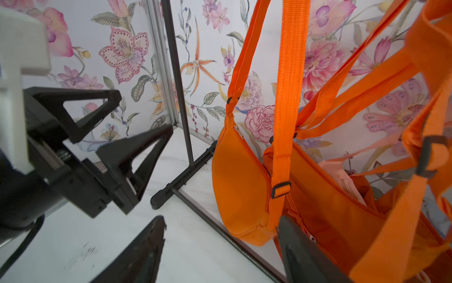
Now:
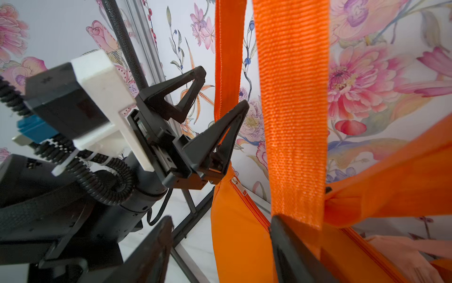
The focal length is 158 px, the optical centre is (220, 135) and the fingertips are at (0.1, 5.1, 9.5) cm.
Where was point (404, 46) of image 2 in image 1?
[345, 43]
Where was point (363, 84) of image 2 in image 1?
[322, 65]
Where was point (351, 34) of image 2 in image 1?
[318, 31]
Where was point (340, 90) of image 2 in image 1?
[309, 69]
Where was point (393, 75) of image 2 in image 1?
[338, 60]
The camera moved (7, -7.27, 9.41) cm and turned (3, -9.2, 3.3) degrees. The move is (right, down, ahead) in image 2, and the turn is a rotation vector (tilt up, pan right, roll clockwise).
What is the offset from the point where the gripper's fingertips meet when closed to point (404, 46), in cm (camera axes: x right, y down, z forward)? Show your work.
In image 1: (345, 43)
Lens distortion: small
Corrected for the turn = (345, 43) rotated by (-3, 9.2, -3.3) degrees = (381, 32)
Disparity in x = 381 - 404 = -23 px
Pixels from centre = 381 - 220 = 161 px
Depth = (focal length * move right - pixels from centre * move ahead) / disparity = (158 * 7 - 161 * 9.41) / (-23) = (1106 - 1515.01) / (-23) = -409.01 / (-23) = 17.8 cm
Right of the camera: about 20.8 cm
Down from the camera: about -9.4 cm
Offset = (right, down, depth) - fingertips = (20.8, -9.4, 17.8) - (0.1, 5.1, 9.5) = (20.7, -14.5, 8.3) cm
Between the fingers? no
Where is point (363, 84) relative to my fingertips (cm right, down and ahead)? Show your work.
In image 1: (322, 65)
Lens distortion: small, but non-square pixels can throw off triangulation
Depth: about 21.8 cm
Right of the camera: about 19.7 cm
Down from the camera: about -6.6 cm
Offset = (right, down, depth) - fingertips = (19.7, -6.6, 21.8) - (0.1, 5.1, 9.5) = (19.6, -11.7, 12.3) cm
Between the fingers? no
